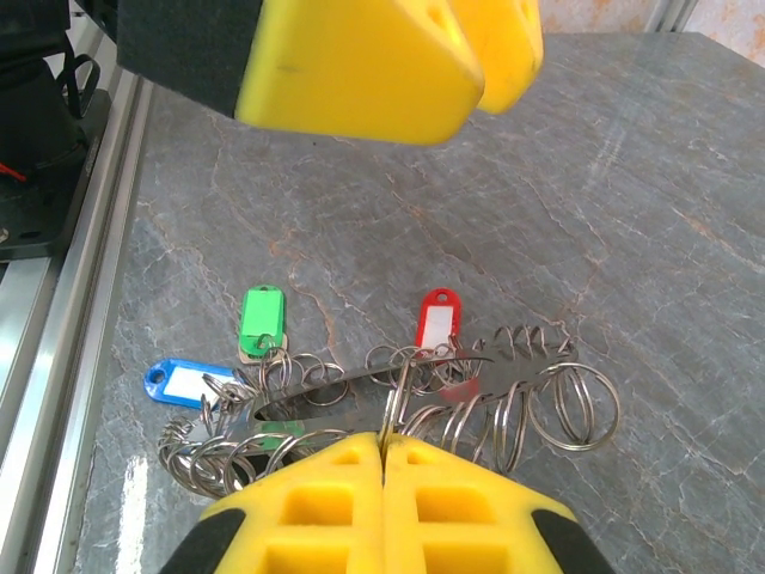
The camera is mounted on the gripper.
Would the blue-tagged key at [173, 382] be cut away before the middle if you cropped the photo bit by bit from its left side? yes
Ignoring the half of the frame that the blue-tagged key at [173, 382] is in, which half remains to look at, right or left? right
